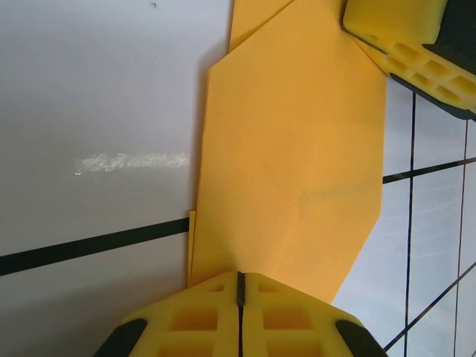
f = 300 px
What distance lies between the orange-yellow paper sheet at (290, 186) and the tips of the gripper? Tell me briefly.
My estimate: 3.9 centimetres.
